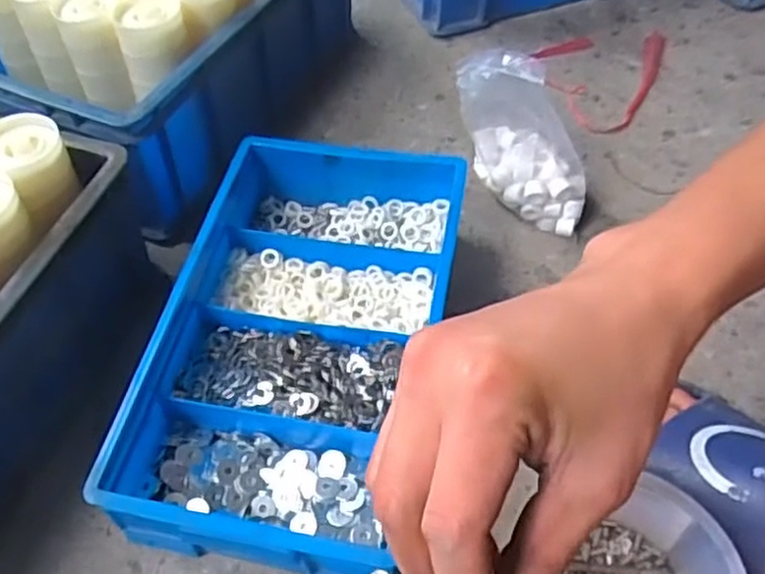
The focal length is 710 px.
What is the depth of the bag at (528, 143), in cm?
60.7
